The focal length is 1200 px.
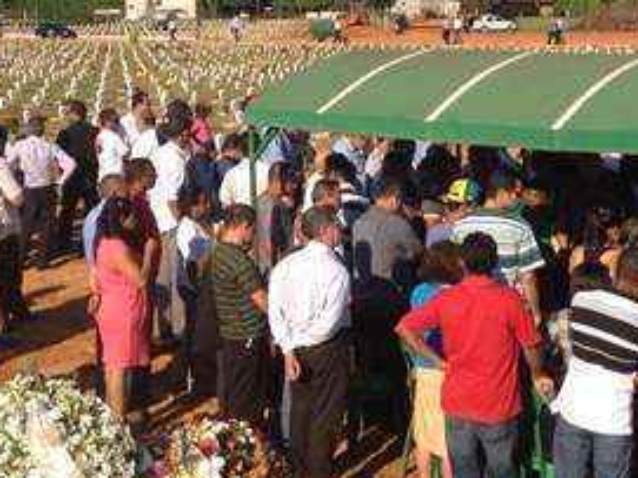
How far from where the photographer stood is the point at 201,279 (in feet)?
25.3

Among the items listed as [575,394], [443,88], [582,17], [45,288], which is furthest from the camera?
[582,17]

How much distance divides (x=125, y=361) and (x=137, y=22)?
72519mm

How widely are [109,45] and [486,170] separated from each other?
52.4 meters

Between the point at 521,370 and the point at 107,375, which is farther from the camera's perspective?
the point at 107,375

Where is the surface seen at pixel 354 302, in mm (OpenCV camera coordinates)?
(220, 397, 7579)

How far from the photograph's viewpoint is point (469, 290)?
5741 millimetres

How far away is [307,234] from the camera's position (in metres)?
6.50

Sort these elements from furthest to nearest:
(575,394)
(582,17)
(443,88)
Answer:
1. (582,17)
2. (443,88)
3. (575,394)

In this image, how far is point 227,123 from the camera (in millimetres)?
26177

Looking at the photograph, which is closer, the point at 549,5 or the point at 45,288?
the point at 45,288

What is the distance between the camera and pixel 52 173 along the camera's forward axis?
39.2 feet

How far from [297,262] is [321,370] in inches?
26.0

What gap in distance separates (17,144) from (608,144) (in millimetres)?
6287

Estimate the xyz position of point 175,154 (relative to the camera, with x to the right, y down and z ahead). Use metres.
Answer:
(-1.15, -0.68, 9.58)

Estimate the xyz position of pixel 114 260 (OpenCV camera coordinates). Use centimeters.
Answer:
(-127, 13, 746)

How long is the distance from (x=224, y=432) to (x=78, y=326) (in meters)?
4.30

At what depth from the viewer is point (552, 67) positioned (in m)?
8.84

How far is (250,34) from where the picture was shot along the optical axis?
64.1 m

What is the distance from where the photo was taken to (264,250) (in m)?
8.71

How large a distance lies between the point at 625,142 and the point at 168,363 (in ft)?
13.4

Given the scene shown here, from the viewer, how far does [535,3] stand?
7832cm

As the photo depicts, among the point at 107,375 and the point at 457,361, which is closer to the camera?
the point at 457,361
